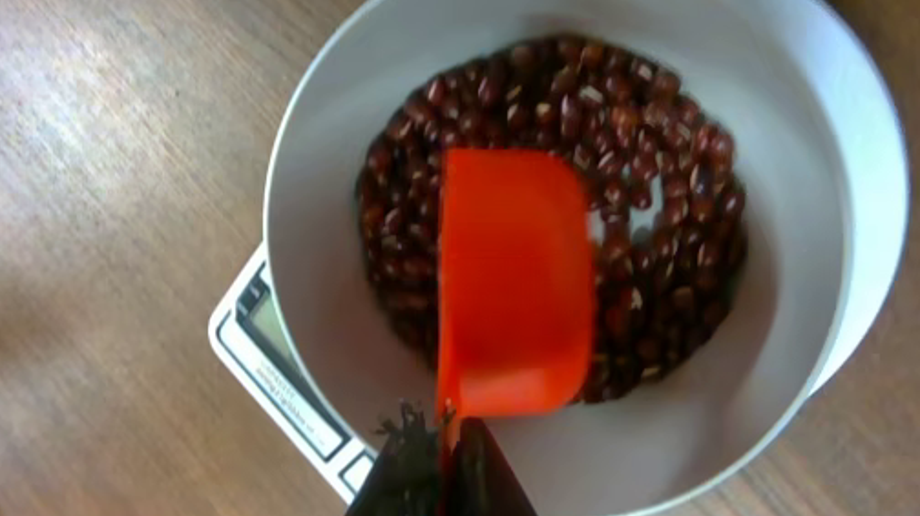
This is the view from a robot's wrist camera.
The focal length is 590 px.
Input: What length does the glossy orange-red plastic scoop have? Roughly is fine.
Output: 2 in.
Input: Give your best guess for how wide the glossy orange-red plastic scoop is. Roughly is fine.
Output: 1 in.
